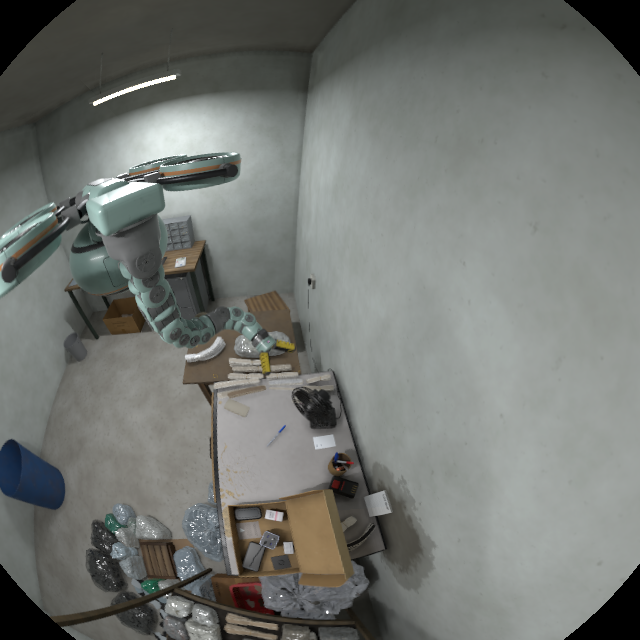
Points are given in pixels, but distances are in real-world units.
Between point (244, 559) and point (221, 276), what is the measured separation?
263.2 centimetres

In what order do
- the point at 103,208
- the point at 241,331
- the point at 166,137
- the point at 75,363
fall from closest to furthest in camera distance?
1. the point at 103,208
2. the point at 241,331
3. the point at 166,137
4. the point at 75,363

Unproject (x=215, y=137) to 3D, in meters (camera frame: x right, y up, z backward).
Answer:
(-0.922, 1.610, -1.573)

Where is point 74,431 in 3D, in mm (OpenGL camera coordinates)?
(-2345, -1065, -1271)

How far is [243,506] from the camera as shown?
30.14 inches

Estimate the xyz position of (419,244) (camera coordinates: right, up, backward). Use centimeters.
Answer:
(24.0, 18.2, -53.1)

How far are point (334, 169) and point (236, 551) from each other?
5.768 feet

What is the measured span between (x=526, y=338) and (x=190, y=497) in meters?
2.019

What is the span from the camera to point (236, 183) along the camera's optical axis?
1.940 m

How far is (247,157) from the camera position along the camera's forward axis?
1789mm

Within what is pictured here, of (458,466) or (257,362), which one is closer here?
(458,466)

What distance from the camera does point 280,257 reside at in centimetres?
262.9

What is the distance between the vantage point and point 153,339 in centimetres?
222.8

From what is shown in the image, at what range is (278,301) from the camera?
2149 millimetres

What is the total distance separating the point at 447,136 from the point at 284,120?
1.952 m

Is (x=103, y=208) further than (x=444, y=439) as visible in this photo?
No

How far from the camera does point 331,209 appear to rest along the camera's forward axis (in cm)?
119.2

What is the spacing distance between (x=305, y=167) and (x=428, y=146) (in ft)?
5.448

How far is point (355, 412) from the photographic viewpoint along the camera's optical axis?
1075mm

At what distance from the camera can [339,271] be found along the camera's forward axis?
1162 mm

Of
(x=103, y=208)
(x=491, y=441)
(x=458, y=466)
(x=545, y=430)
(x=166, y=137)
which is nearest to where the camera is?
(x=545, y=430)

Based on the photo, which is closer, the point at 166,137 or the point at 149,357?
the point at 166,137

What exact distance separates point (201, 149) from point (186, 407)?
2285 millimetres
